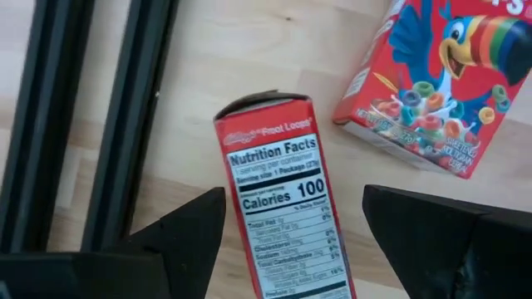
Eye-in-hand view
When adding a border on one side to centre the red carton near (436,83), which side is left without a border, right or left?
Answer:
left
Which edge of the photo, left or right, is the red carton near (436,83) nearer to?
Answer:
right
